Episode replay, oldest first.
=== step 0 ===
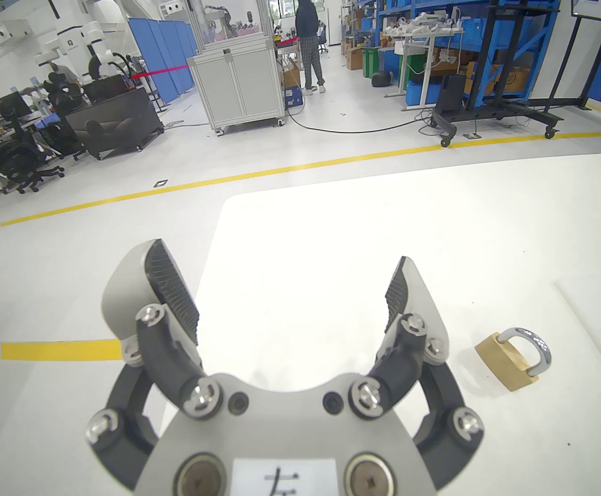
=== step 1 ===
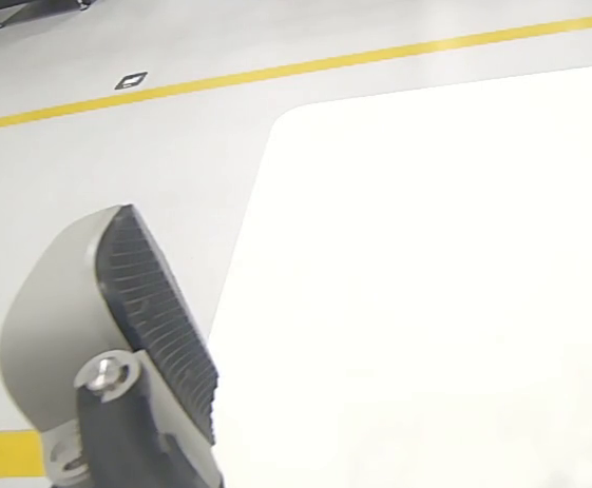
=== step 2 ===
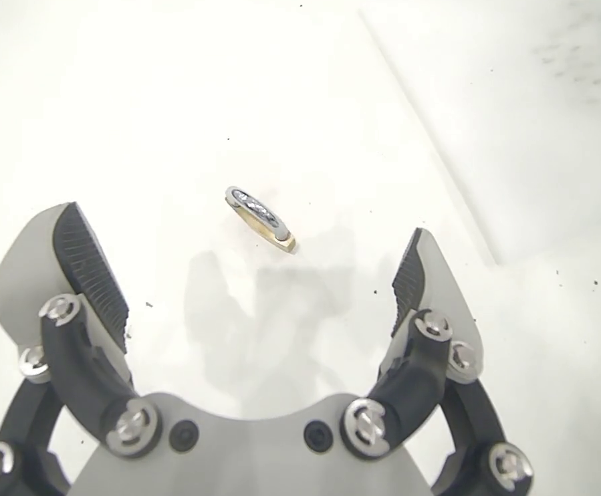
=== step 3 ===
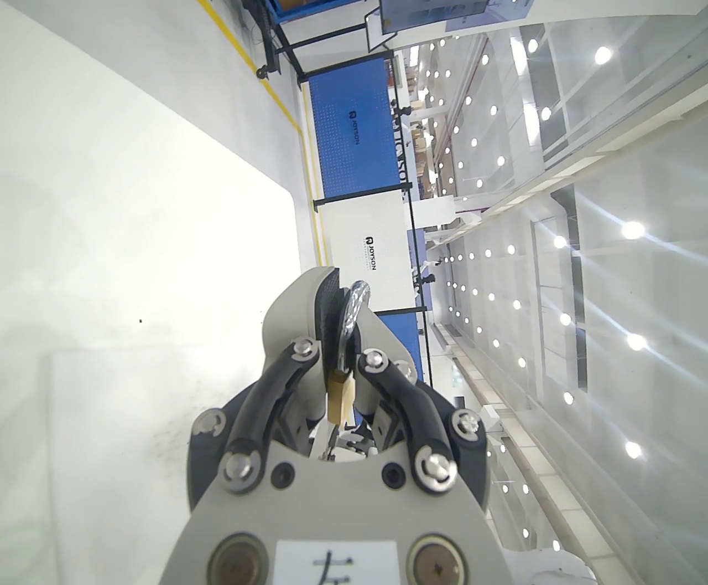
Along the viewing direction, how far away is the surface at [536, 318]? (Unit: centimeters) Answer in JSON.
{"value_cm": 599}
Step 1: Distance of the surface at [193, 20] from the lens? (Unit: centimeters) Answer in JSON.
{"value_cm": 298}
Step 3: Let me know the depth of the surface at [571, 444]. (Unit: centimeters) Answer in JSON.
{"value_cm": 520}
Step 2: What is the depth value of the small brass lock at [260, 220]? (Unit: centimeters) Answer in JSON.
{"value_cm": 18}
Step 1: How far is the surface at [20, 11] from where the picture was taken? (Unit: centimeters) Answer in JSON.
{"value_cm": 419}
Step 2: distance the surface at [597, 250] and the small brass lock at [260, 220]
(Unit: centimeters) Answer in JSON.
{"value_cm": 20}
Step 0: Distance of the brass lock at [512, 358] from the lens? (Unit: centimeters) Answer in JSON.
{"value_cm": 17}
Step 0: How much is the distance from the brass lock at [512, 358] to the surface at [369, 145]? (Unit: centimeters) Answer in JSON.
{"value_cm": 235}
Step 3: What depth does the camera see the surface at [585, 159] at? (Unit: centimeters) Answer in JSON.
{"value_cm": 388}
